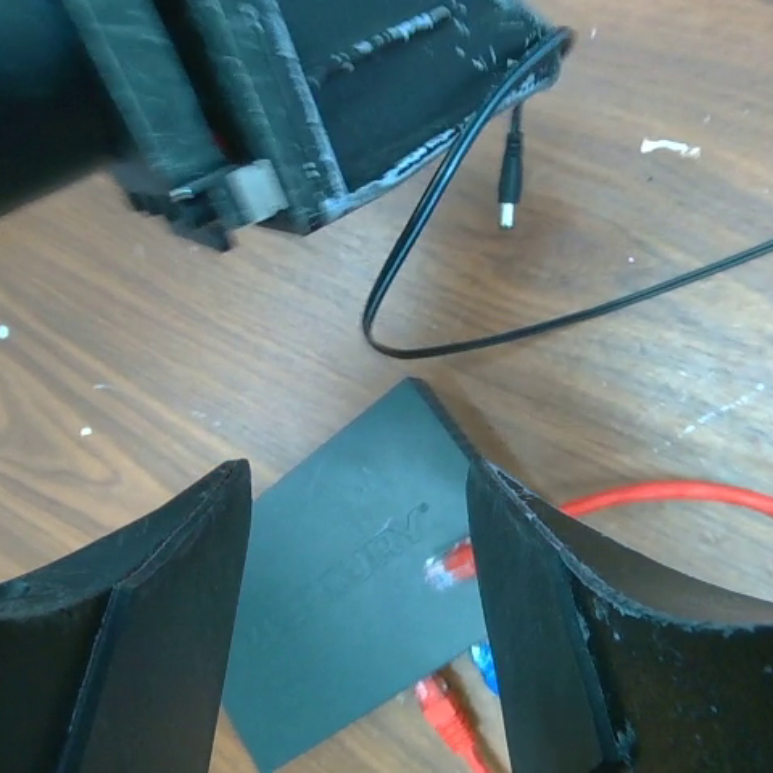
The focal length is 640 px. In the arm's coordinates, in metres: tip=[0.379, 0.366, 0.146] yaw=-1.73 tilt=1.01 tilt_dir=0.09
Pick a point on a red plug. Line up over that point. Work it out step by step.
Red plug: pixel (443, 712)
Spot straight below the gripper: (458, 464)
Gap right in the picture ~ -0.010 m
Gap up in the picture ~ -0.101 m
Picture right, in the arm's axes = (cos(yaw), sin(yaw)) = (cos(-1.73), sin(-1.73)) = (-0.159, -0.987)
Picture up, in the arm's axes = (-sin(yaw), cos(yaw)) = (0.987, -0.159)
Move = gap right * picture right + gap up * picture up = -0.010 * (-0.159, -0.987) + (-0.101) * (0.987, -0.159) = (-0.098, 0.026) m
Goal = tip + move = (0.379, 0.366) + (-0.098, 0.026) = (0.281, 0.392) m
Length of the move = sqrt((-0.098)**2 + 0.026**2) = 0.101 m
Already lined up (within 0.02 m)? 0.101 >= 0.02, so no
